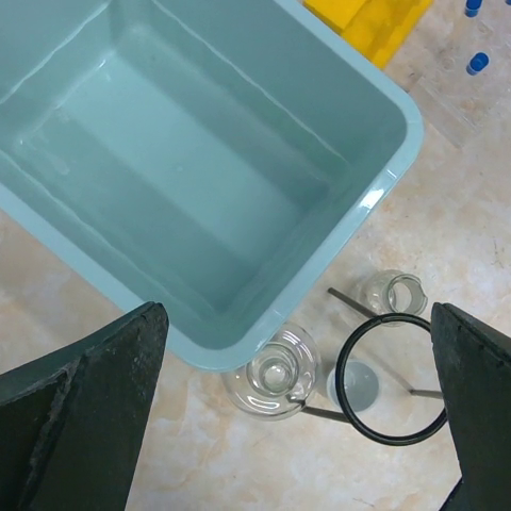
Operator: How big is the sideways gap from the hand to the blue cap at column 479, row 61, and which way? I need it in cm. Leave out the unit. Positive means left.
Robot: -18.5
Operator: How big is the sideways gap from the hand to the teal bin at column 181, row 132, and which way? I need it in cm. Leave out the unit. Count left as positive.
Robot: 10.4
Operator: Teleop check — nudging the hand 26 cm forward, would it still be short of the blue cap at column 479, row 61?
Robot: yes
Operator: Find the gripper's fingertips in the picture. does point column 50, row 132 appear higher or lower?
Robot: higher
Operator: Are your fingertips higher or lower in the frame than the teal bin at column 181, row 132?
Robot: lower
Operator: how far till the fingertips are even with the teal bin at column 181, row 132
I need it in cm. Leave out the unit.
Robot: 26.9
